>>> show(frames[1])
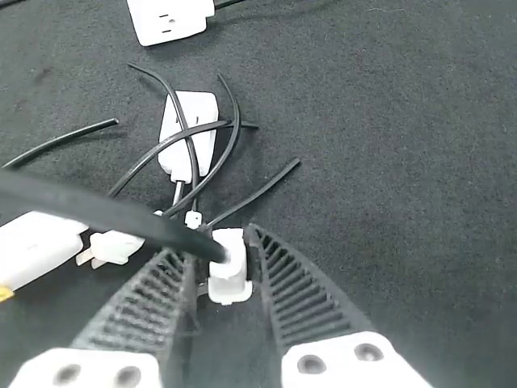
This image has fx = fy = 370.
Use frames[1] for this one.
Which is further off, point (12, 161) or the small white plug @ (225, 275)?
point (12, 161)
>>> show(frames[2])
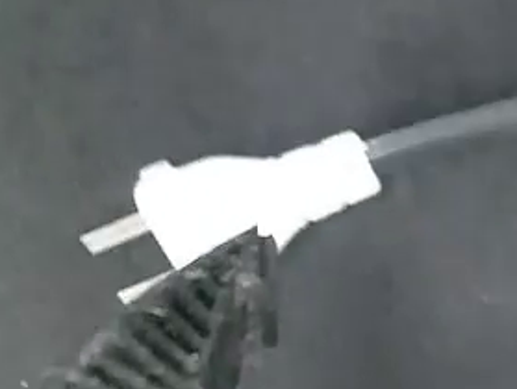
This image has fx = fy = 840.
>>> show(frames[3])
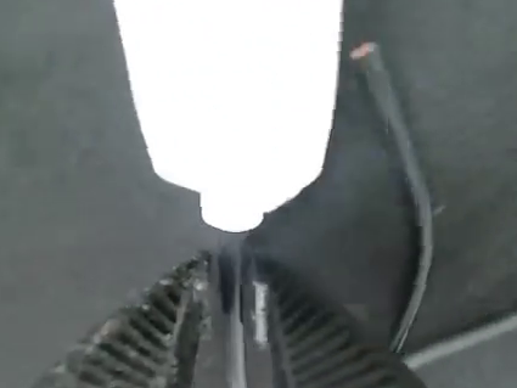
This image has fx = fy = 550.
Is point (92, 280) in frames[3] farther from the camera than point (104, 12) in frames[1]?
no
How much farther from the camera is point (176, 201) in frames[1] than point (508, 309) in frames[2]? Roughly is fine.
4 centimeters
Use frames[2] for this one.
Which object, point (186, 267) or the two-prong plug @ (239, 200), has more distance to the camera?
the two-prong plug @ (239, 200)
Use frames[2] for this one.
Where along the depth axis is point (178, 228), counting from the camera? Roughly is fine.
16 centimeters
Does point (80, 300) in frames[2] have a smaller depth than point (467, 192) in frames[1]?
yes
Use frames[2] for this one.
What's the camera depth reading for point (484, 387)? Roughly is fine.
18 centimeters
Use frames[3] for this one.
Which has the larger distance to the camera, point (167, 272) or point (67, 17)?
point (167, 272)
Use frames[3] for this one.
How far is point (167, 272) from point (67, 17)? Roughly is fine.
6 centimeters
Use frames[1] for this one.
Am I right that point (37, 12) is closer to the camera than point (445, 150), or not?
no
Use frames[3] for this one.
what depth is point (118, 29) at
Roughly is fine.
11 centimeters
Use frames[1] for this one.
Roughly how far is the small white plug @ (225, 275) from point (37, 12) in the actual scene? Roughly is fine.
28 centimeters
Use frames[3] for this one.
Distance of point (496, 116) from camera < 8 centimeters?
no
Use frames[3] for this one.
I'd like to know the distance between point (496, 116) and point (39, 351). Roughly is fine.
13 centimeters
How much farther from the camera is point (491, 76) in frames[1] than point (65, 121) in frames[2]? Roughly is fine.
9 centimeters
